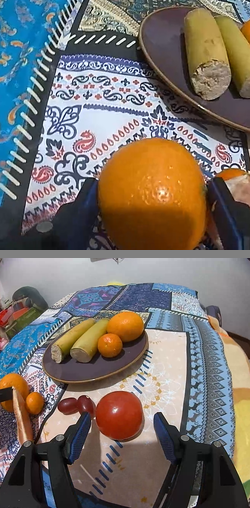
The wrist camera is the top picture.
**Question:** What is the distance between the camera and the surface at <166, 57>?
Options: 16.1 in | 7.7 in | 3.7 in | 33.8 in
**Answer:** 7.7 in

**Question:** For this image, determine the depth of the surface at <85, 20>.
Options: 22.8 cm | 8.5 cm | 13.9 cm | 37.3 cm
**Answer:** 22.8 cm

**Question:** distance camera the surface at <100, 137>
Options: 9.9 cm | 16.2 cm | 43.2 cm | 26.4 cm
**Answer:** 16.2 cm

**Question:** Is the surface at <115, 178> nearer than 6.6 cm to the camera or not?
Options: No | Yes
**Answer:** No

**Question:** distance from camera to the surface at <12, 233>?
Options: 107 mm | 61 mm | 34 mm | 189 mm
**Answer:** 107 mm

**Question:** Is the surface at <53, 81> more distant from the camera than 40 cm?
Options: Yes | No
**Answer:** No

